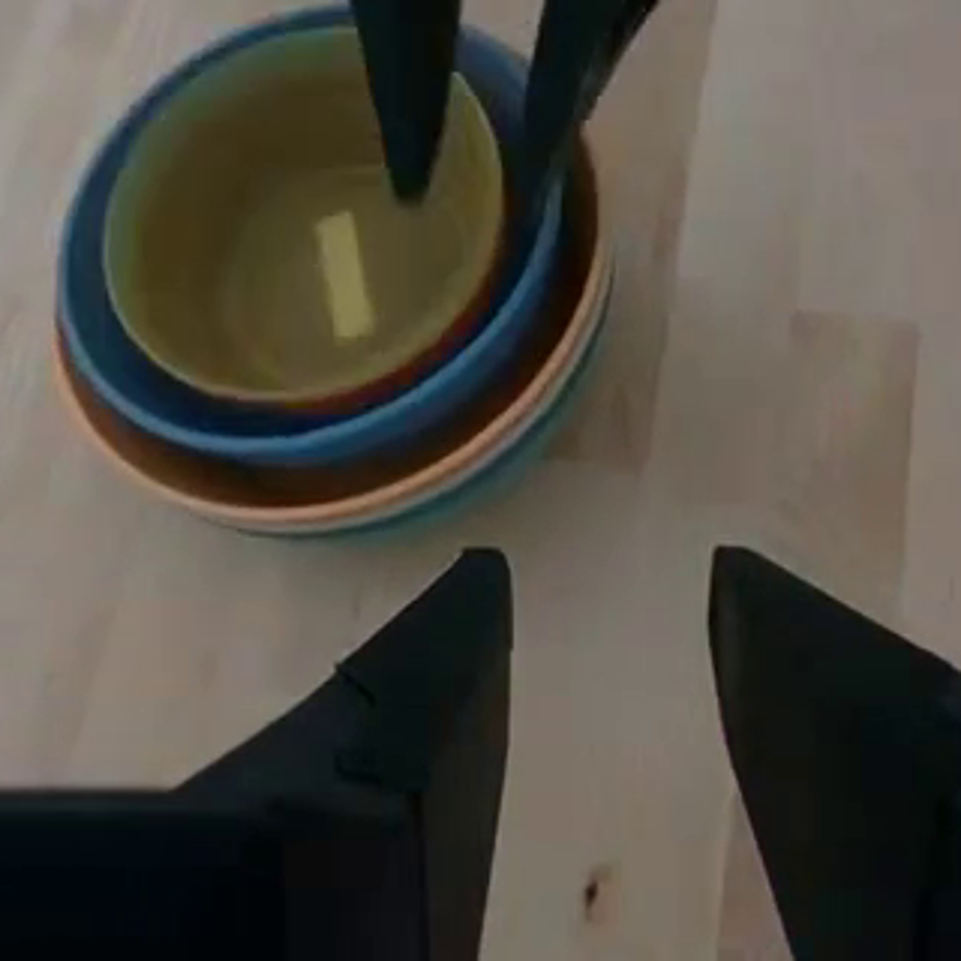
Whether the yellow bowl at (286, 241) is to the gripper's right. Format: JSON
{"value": false}
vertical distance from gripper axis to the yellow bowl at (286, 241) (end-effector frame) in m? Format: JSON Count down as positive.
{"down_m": -0.003}
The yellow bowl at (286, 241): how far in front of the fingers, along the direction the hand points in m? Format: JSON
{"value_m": 0.231}
